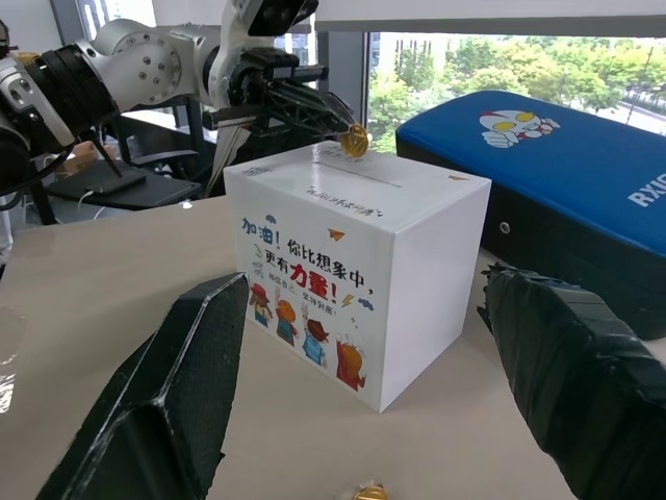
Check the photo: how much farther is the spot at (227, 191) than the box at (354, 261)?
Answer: The spot at (227, 191) is more remote from the camera than the box at (354, 261) by 0.068 meters.
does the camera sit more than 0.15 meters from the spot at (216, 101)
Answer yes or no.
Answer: yes
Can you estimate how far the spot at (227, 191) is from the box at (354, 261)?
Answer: Going straight from the box at (354, 261) to the spot at (227, 191) covers 0.130 meters.
